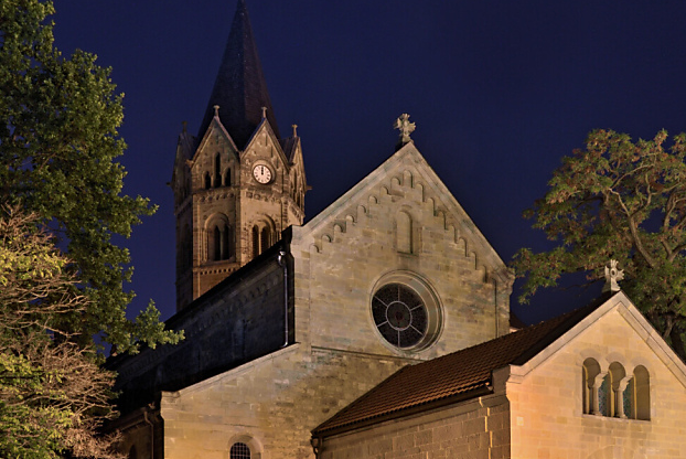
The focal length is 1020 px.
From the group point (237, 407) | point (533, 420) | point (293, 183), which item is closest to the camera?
point (533, 420)

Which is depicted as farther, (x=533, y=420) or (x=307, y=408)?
(x=307, y=408)

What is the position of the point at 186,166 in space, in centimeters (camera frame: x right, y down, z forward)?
(-827, -336, 5401)

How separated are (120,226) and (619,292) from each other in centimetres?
1255

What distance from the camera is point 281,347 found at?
31819mm

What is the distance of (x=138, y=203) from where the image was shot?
84.7 feet

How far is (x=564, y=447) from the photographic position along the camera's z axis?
79.5 feet

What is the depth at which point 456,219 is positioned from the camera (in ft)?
117

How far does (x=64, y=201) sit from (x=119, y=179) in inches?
65.4

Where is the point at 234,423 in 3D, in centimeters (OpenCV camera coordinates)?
(-318, 566, 2977)

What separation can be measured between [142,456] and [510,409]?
12.1 metres

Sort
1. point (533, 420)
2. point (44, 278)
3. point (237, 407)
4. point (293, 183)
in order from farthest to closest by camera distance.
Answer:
point (293, 183)
point (237, 407)
point (533, 420)
point (44, 278)

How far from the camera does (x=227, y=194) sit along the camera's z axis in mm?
52593

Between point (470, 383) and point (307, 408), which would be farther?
point (307, 408)

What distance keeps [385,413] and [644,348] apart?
271 inches

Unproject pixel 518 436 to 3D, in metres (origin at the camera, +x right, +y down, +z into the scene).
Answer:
(3.99, 4.70, 23.42)

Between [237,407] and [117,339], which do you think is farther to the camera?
[237,407]

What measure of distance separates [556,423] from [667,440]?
3.84 m

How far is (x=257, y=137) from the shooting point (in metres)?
53.2

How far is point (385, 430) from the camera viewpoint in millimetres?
27695

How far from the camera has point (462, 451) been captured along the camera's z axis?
24.8 metres

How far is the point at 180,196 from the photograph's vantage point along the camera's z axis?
180ft

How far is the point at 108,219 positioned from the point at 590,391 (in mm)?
12677
